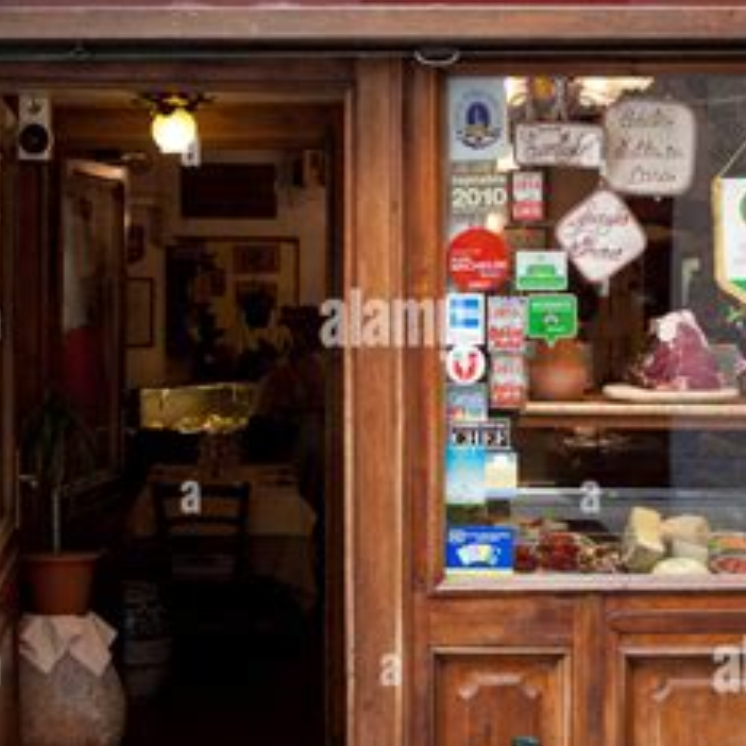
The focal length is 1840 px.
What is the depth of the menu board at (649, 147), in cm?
538.7
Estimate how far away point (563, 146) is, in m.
5.375
